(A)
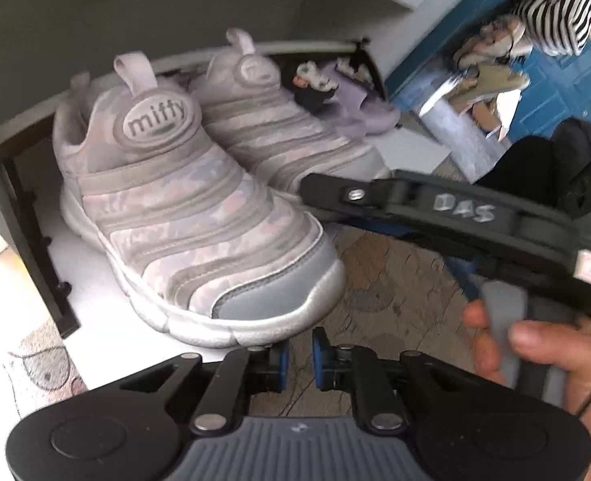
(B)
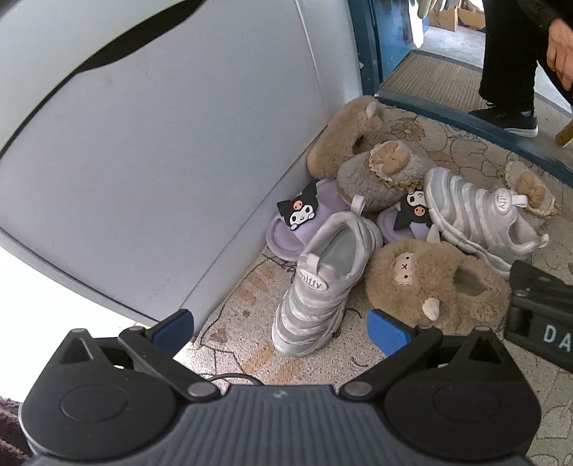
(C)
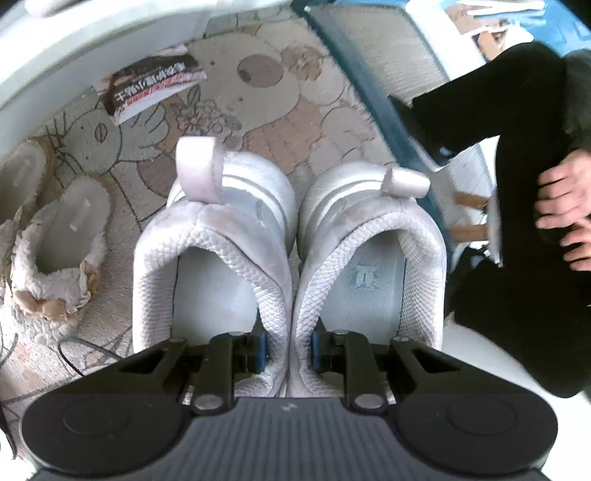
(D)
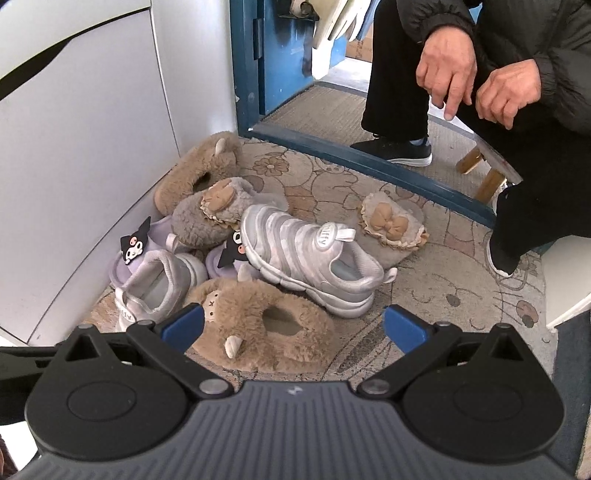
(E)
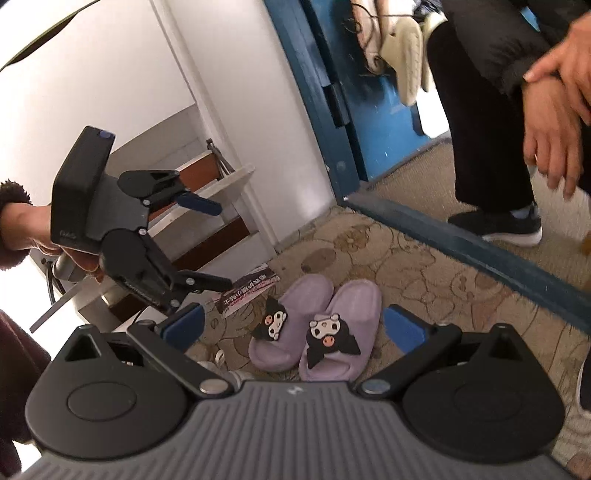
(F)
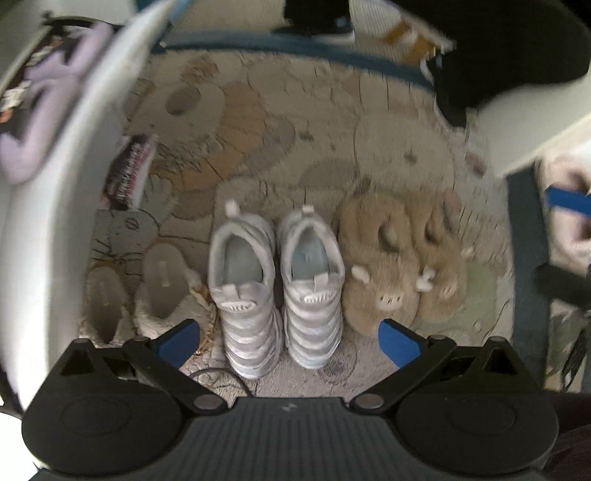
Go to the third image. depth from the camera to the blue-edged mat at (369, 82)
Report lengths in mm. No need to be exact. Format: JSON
{"answer_mm": 517}

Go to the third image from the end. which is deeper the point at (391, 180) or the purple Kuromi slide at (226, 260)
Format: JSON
{"answer": "point at (391, 180)"}

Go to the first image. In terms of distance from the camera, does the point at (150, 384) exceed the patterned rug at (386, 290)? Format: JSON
{"answer": false}

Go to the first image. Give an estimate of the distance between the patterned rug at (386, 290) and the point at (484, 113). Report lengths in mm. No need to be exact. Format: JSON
{"answer_mm": 1934}

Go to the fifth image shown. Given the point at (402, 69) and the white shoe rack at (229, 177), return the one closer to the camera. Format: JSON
{"answer": "white shoe rack at (229, 177)"}

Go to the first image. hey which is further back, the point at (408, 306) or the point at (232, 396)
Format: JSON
{"answer": "point at (408, 306)"}

